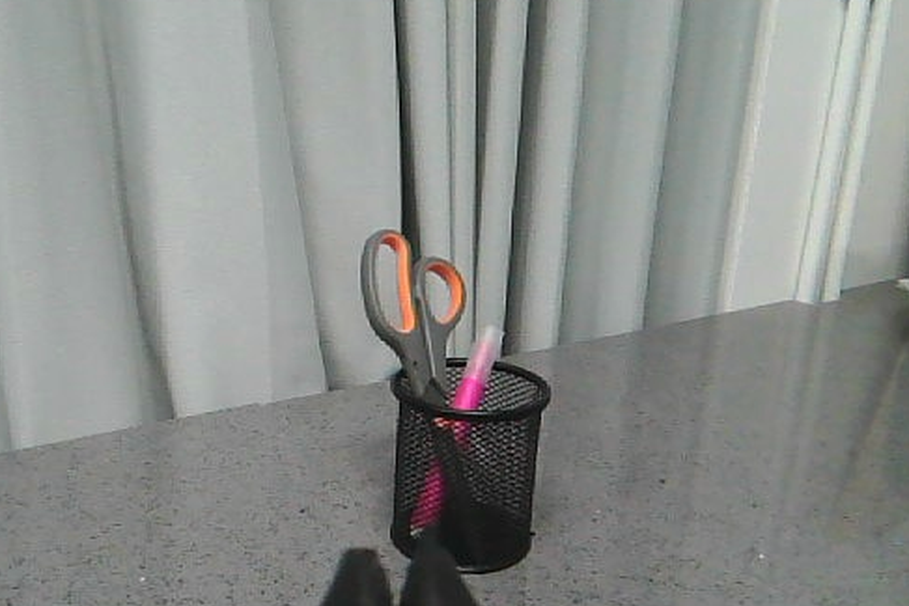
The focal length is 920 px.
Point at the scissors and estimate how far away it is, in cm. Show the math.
Location: (419, 342)
Endpoints: (366, 309), (454, 324)
Size in the image = √((454 - 366)² + (324 - 309)²) = 89 px
Actual size ≈ 5.3 cm
Distance from the camera = focal length · actual size / size in the image = 920 · 5.3 / 89 = 54.8 cm
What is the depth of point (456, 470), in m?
0.479
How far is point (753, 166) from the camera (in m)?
0.970
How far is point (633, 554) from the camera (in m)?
0.525
